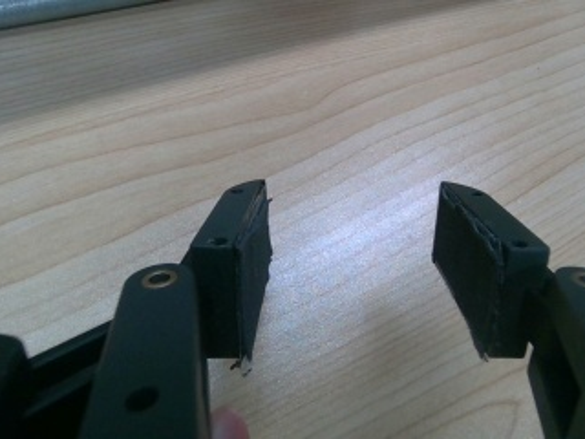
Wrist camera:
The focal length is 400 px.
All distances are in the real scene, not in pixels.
Between the spot at column 291, row 30 and the spot at column 489, row 238, the distance is 13.8 cm.
Between the spot at column 152, row 191 and the spot at column 26, row 92, the distance is 5.9 cm.
Between the spot at column 97, row 278 and the spot at column 8, row 108, the distance is 7.1 cm.
Comparing how far the spot at column 8, row 108 and the spot at column 489, row 238 are from the camera, the nearer is the spot at column 489, row 238.
